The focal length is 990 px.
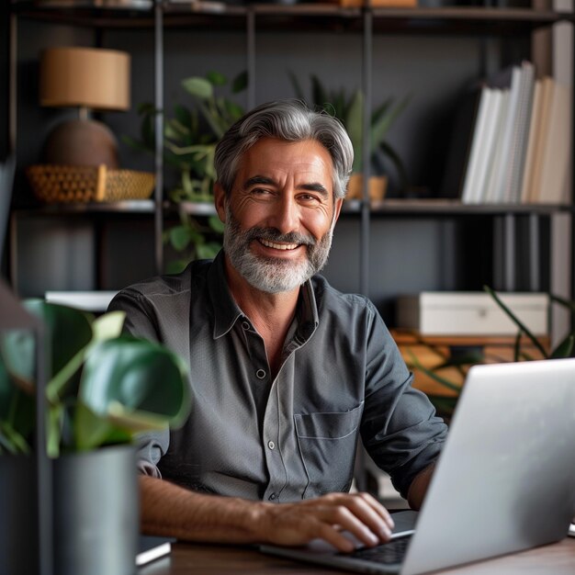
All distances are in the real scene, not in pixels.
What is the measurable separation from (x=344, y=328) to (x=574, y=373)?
759 millimetres

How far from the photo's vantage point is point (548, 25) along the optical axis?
321 cm

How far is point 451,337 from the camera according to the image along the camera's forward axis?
310 cm

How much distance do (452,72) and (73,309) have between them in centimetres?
272

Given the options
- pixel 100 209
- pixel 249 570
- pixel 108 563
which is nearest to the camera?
pixel 108 563

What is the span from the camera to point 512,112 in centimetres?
309

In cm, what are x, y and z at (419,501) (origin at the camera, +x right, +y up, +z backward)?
(21, -35, -161)

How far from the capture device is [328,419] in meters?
1.81

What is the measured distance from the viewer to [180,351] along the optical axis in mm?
1746

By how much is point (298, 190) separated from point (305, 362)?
35 centimetres

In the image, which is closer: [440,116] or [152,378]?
[152,378]

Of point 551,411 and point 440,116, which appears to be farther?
point 440,116

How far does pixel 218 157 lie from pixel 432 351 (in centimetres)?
127

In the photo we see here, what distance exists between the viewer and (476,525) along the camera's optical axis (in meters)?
1.14

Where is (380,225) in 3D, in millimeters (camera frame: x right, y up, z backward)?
(321, 213, -3422)

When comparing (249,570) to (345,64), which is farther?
(345,64)

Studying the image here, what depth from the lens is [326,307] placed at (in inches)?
75.8

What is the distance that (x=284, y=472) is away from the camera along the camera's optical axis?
5.71 ft

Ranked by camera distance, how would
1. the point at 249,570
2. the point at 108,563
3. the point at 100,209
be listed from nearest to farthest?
the point at 108,563, the point at 249,570, the point at 100,209

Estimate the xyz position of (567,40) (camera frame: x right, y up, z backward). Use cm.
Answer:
(94, 83, -336)

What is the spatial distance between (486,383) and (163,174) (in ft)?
7.90

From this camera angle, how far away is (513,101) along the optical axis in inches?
122

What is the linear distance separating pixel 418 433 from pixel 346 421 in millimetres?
135
